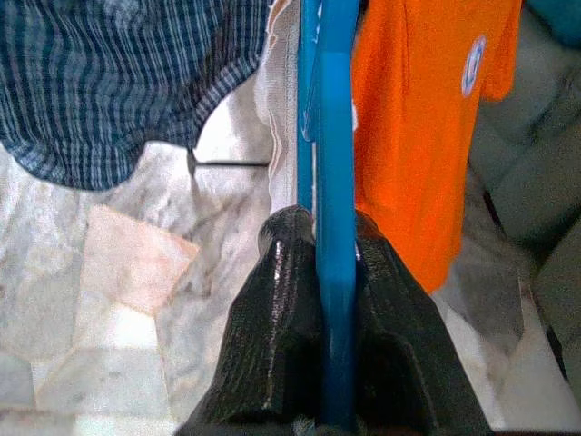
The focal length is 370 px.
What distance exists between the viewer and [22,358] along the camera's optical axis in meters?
0.761

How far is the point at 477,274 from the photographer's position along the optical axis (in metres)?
0.959

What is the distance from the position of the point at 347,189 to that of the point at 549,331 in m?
1.036

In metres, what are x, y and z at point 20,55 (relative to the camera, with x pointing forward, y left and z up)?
(0.368, 0.269, 0.158)

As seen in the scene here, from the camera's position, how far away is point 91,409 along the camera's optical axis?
2.352 ft

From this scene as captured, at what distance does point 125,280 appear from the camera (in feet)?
2.879

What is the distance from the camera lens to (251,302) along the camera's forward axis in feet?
0.206

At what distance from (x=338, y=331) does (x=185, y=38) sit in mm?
494

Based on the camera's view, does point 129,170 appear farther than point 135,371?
No

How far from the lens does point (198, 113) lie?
1.893 feet

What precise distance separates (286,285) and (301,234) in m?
0.016

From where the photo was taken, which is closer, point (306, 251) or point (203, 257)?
point (306, 251)

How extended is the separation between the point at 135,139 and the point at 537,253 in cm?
100.3

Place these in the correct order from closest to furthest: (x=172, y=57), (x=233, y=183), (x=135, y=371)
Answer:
(x=172, y=57) → (x=135, y=371) → (x=233, y=183)

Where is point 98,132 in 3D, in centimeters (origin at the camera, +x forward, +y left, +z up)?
(47.2, 24.6, 10.5)

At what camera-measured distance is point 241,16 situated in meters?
0.528

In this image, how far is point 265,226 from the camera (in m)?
0.087

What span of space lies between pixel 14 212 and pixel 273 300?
1.169 metres

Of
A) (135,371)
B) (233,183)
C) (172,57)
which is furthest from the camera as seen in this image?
(233,183)

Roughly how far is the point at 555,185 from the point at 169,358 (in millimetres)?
940

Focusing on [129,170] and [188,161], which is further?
[188,161]

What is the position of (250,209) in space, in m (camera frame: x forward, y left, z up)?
(1.039, 0.113, 0.013)

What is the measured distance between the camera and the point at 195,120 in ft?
1.914
